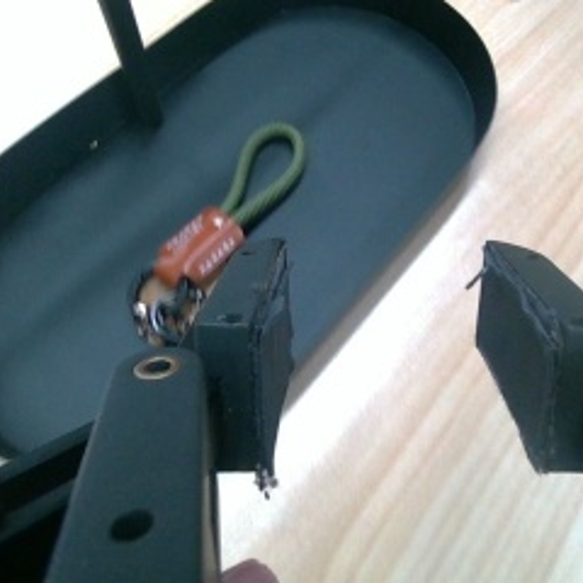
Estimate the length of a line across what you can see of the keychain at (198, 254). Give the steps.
Actual span ≈ 12.5 cm
Edges: (141, 333), (292, 127)
Span in the image = sqrt((292 - 141)^2 + (333 - 127)^2) = 255 px
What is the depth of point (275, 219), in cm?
25.6
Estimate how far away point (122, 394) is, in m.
0.069
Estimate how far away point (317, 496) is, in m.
0.211
